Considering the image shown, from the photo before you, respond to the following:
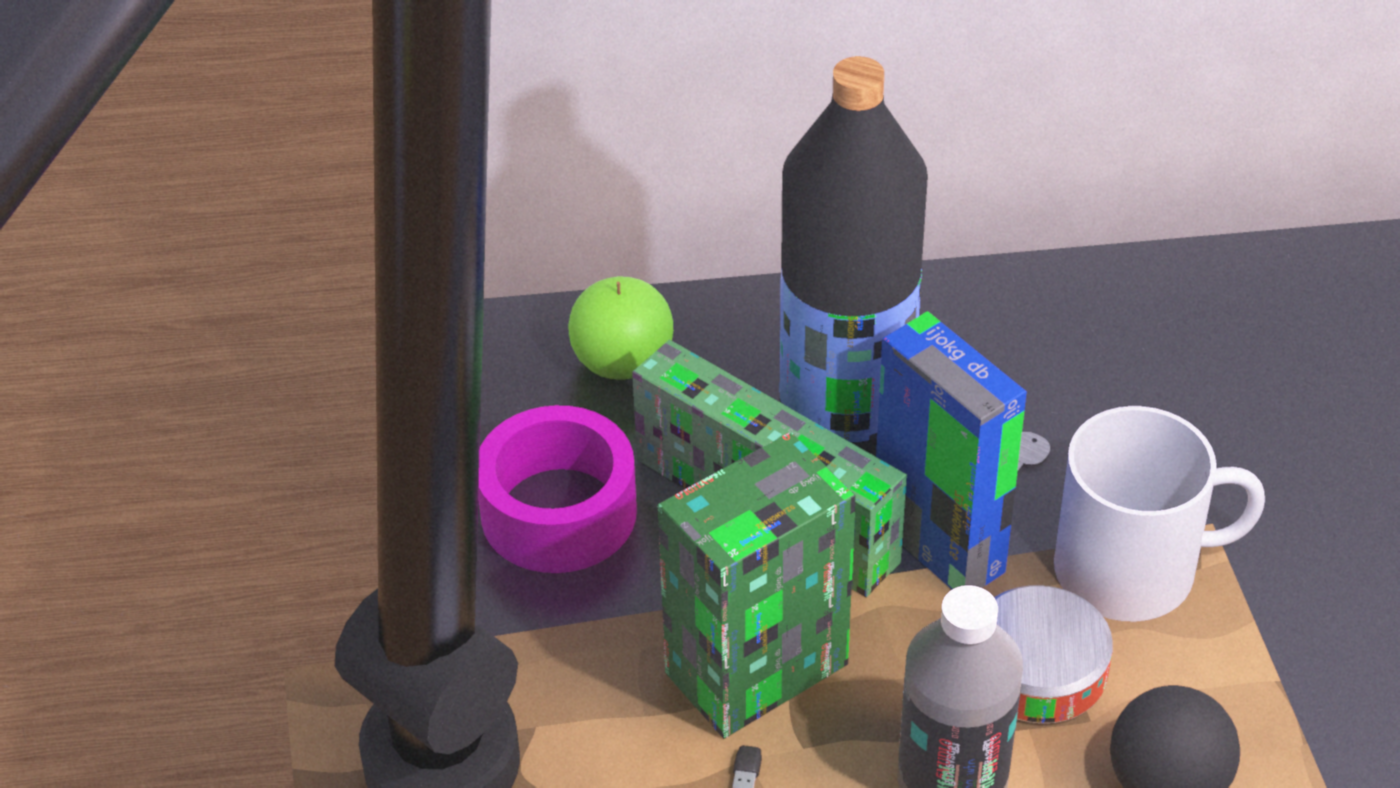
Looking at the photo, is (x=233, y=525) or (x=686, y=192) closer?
(x=686, y=192)

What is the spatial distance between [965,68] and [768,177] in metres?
0.18

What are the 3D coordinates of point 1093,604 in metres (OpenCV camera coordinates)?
(0.246, 0.132, 1.537)

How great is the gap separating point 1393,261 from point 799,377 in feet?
1.57

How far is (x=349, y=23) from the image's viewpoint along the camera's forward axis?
116.97 inches

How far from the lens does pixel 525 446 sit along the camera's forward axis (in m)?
1.61

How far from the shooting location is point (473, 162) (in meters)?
1.15

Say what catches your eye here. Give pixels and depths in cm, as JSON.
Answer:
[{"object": "can", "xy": [1056, 651], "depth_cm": 147.9}]

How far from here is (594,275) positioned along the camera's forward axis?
202.0 centimetres

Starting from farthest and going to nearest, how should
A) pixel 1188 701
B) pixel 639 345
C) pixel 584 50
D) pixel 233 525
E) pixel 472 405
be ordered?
pixel 233 525
pixel 584 50
pixel 639 345
pixel 1188 701
pixel 472 405

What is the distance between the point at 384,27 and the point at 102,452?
1.49m

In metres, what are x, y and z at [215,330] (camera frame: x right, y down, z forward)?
(-0.516, -0.068, 2.615)

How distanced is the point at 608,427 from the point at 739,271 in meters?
0.47

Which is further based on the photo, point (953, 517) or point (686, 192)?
point (686, 192)

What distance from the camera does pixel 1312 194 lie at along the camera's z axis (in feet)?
6.70

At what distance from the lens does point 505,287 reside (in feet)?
6.62

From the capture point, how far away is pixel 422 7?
1085mm

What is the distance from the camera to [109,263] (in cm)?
268.9
